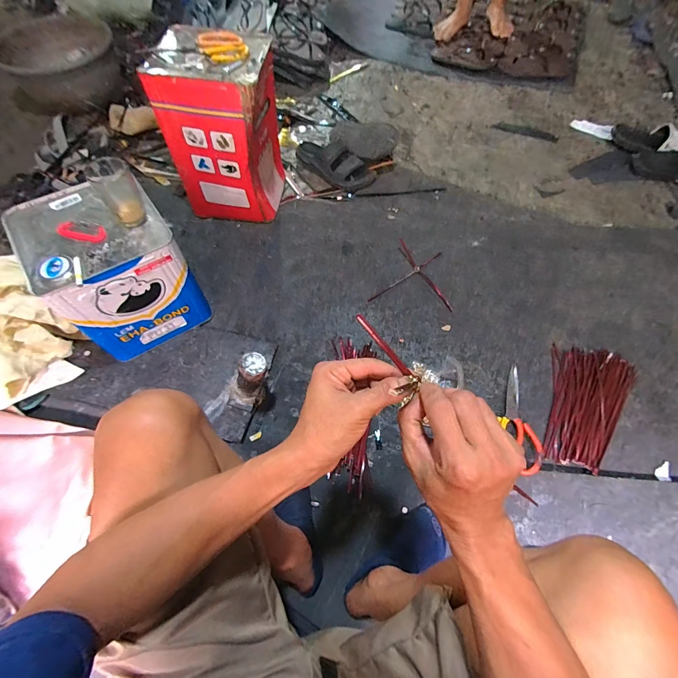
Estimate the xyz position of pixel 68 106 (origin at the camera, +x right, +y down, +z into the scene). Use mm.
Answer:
(-878, -753, 1057)

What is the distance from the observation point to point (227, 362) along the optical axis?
758 mm

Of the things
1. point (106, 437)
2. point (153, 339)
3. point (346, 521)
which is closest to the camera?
point (106, 437)

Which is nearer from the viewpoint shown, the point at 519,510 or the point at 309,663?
the point at 309,663

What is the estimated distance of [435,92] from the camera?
1.248 metres

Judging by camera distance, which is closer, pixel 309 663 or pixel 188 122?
pixel 309 663

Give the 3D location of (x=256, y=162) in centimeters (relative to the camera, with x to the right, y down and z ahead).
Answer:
(-20.6, -44.5, 82.1)

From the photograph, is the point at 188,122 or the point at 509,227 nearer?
the point at 188,122

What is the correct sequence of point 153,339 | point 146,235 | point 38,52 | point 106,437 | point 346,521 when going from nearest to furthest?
point 106,437
point 146,235
point 346,521
point 153,339
point 38,52

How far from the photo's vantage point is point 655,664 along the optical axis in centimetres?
25.8

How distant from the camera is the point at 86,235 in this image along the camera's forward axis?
1.863 ft

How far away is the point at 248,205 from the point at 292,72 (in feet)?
2.303

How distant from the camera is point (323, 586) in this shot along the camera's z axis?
0.597 metres

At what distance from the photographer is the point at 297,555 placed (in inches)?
20.57

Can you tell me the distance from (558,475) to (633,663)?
437 millimetres

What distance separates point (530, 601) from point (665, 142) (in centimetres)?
141.2

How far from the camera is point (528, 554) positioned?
34.0cm

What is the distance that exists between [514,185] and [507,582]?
1.103m

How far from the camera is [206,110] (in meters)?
0.674

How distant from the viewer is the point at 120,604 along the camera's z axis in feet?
0.838

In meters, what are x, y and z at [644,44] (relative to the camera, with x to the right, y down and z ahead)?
(1.247, -1.205, 1.332)

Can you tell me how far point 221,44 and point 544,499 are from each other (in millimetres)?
1155

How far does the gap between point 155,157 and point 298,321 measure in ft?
2.492
